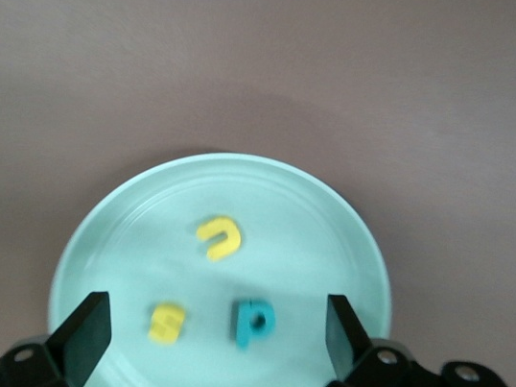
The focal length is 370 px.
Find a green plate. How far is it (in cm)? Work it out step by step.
Pixel: (308, 248)
Opposite edges: (56, 275), (387, 275)
Span in pixels = 387 − 56 = 331 px
Actual span ≈ 19.2 cm
Depth = focal length × actual span / span in pixels = 370 × 19.2 / 331 = 21.5 cm
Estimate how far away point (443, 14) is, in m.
0.228
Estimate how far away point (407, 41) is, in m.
0.229
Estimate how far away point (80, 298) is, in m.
0.225
